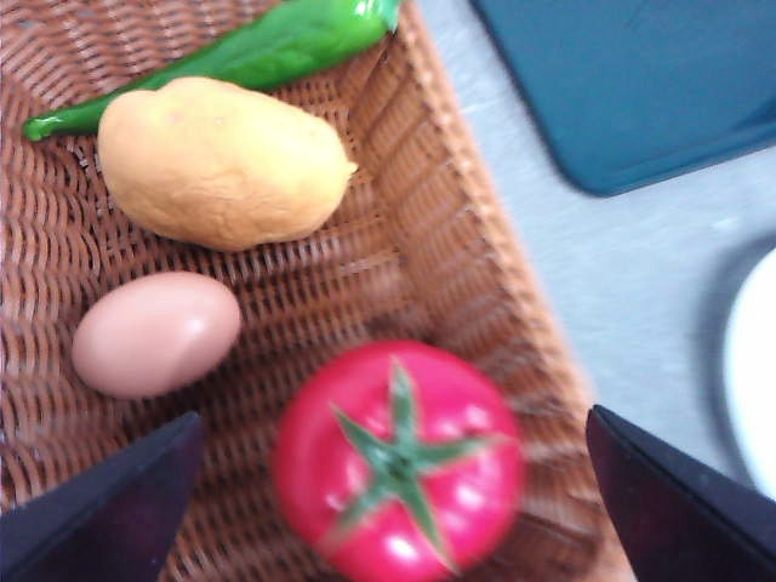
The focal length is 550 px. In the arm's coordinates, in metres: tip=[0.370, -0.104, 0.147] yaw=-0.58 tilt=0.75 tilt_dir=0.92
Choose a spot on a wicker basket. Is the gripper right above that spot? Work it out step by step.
Wicker basket: pixel (460, 232)
Where the gripper would land: (391, 448)
Offset right in the picture ≈ 0.029 m
Offset up in the picture ≈ 0.087 m
Picture right, in the arm's axes = (cos(yaw), sin(yaw)) = (cos(-0.58), sin(-0.58)) = (0.836, -0.548)
Picture up, in the arm's axes = (-sin(yaw), cos(yaw)) = (0.548, 0.836)
Move = offset right · picture right + offset up · picture up = 0.029 · (0.836, -0.548) + 0.087 · (0.548, 0.836) = (0.072, 0.057) m
Target = tip + move = (0.370, -0.104) + (0.072, 0.057) = (0.442, -0.047) m
Distance to move = √(0.072² + 0.057²) = 0.092 m
Lined up (within 0.02 m)? 0.092 ≥ 0.02, so no
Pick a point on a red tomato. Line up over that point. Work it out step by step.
Red tomato: pixel (399, 463)
Where the gripper would land: (391, 448)
Offset right in the picture ≈ 0.003 m
Offset up in the picture ≈ -0.004 m
Picture right, in the arm's axes = (cos(yaw), sin(yaw)) = (cos(-0.58), sin(-0.58)) = (0.836, -0.548)
Picture up, in the arm's axes = (-sin(yaw), cos(yaw)) = (0.548, 0.836)
Move = offset right · picture right + offset up · picture up = 0.003 · (0.836, -0.548) + (-0.004) · (0.548, 0.836) = (0.000, -0.005) m
Target = tip + move = (0.370, -0.104) + (0.000, -0.005) = (0.370, -0.109) m
Distance to move = √(0.000² + (-0.005)²) = 0.005 m
Lined up to begin with (within 0.02 m)? 0.005 < 0.02, so yes
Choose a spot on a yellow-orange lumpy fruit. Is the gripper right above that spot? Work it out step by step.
Yellow-orange lumpy fruit: pixel (222, 161)
Where the gripper would land: (391, 448)
Offset right in the picture ≈ -0.061 m
Offset up in the picture ≈ 0.101 m
Picture right, in the arm's axes = (cos(yaw), sin(yaw)) = (cos(-0.58), sin(-0.58)) = (0.836, -0.548)
Picture up, in the arm's axes = (-sin(yaw), cos(yaw)) = (0.548, 0.836)
Move = offset right · picture right + offset up · picture up = -0.061 · (0.836, -0.548) + 0.101 · (0.548, 0.836) = (0.004, 0.118) m
Target = tip + move = (0.370, -0.104) + (0.004, 0.118) = (0.374, 0.014) m
Distance to move = √(0.004² + 0.118²) = 0.118 m
Lined up (within 0.02 m)? 0.118 ≥ 0.02, so no
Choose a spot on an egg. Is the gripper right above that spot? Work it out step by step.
Egg: pixel (157, 334)
Where the gripper would land: (391, 448)
Offset right in the picture ≈ -0.083 m
Offset up in the picture ≈ 0.043 m
Picture right, in the arm's axes = (cos(yaw), sin(yaw)) = (cos(-0.58), sin(-0.58)) = (0.836, -0.548)
Picture up, in the arm's axes = (-sin(yaw), cos(yaw)) = (0.548, 0.836)
Move = offset right · picture right + offset up · picture up = -0.083 · (0.836, -0.548) + 0.043 · (0.548, 0.836) = (-0.046, 0.081) m
Target = tip + move = (0.370, -0.104) + (-0.046, 0.081) = (0.324, -0.023) m
Distance to move = √((-0.046)² + 0.081²) = 0.093 m
Lined up (within 0.02 m)? 0.093 ≥ 0.02, so no
